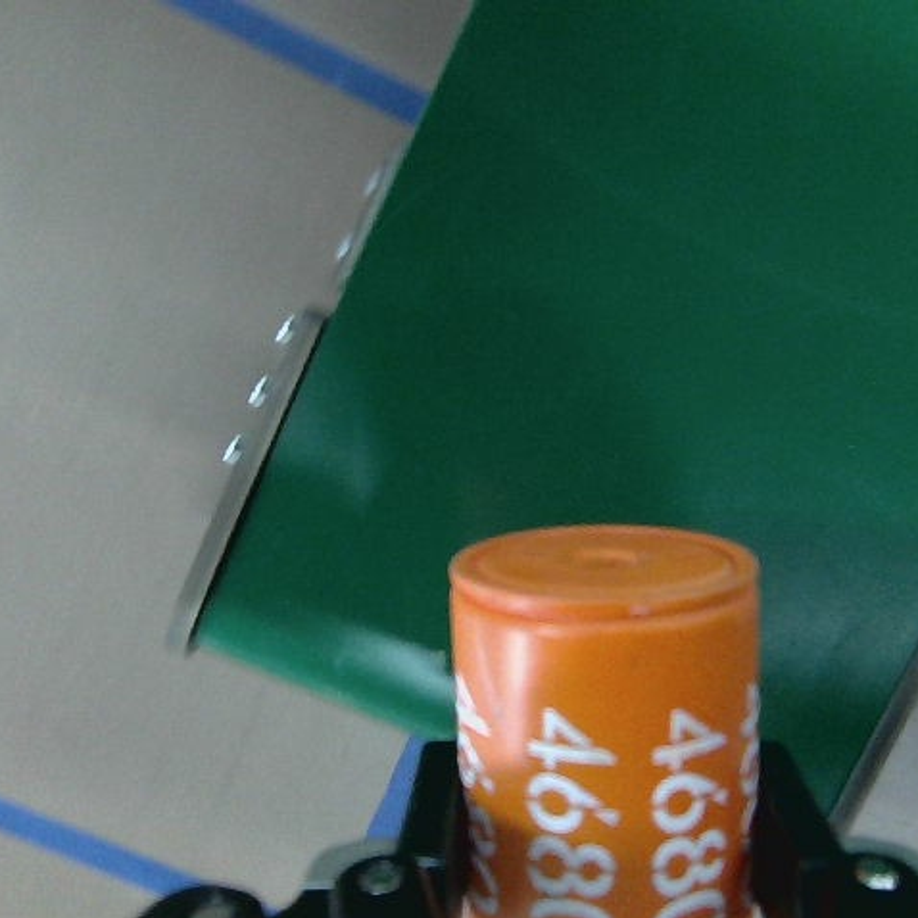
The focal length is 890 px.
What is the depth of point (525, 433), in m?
0.190
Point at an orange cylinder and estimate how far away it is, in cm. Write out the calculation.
Location: (607, 638)
Endpoints: (459, 724), (755, 724)
Apparent size = 755 - 459 = 296 px
True size ~ 4.5 cm
Distance from the camera = focal length * true size / apparent size = 890 * 4.5 / 296 = 13.5 cm
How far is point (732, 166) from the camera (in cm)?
18.6
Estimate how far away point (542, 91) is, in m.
0.182
